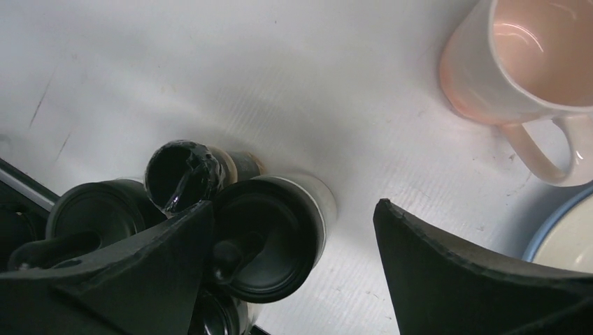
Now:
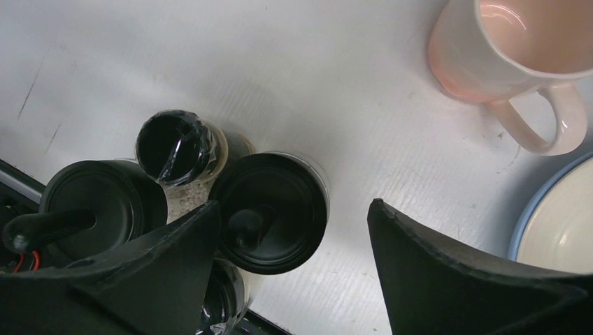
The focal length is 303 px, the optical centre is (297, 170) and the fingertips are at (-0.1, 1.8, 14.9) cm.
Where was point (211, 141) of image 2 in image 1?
[219, 174]
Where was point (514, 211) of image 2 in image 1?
[524, 235]
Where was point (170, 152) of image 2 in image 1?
[178, 184]
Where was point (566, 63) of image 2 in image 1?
[581, 94]
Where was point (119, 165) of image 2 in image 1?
[125, 187]
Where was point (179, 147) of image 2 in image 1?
[187, 180]
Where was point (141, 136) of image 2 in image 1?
[151, 164]
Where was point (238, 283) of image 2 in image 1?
[240, 308]
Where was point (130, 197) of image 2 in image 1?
[134, 219]
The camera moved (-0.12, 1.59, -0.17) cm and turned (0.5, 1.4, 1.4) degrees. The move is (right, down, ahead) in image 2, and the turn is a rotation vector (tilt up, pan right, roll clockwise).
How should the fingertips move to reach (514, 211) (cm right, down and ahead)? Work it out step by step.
Match in image 1: (524, 235)
Lens distortion: small
Without the rotation = (524, 235) rotated by (-0.5, -1.4, -1.4) degrees = (515, 231)
Shift in y = 231 - 211 = 20 px
Pixels from centre = 231 - 170 = 61 px
Depth = (focal length * move down - pixels from centre * move ahead) / shift = (303 * 1.59 - 61 * (-0.17)) / 20 = (481.77 - (-10.37)) / 20 = 492.14 / 20 = 24.6 cm
Right of the camera ~ 17.9 cm
Down from the camera ~ 3.4 cm
From the fingertips = (right, down, depth) - fingertips = (17.9, 3.4, 24.6) - (-0.1, 1.8, 14.9) = (18.0, 1.6, 9.7) cm
Between the fingers? no
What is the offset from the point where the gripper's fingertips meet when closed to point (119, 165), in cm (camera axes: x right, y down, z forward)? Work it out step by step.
Match in image 1: (125, 187)
Lens distortion: small
Without the rotation = (125, 187) rotated by (-0.5, -1.4, -1.4) degrees = (115, 194)
Shift in y = 194 - 165 = 29 px
Pixels from centre = 194 - 170 = 24 px
Depth = (focal length * move down - pixels from centre * move ahead) / shift = (303 * 1.59 - 24 * (-0.17)) / 29 = (481.77 - (-4.08)) / 29 = 485.85 / 29 = 16.8 cm
Right of the camera = (x - centre x) * depth / focal length = (119 - 297) * 16.8 / 303 = -9.9 cm
Down from the camera = (y - centre y) * depth / focal length = (165 - 170) * 16.8 / 303 = -0.3 cm
From the fingertips = (right, down, depth) - fingertips = (-9.9, -0.3, 16.8) - (-0.1, 1.8, 14.9) = (-9.8, -2.1, 1.9) cm
Between the fingers? no
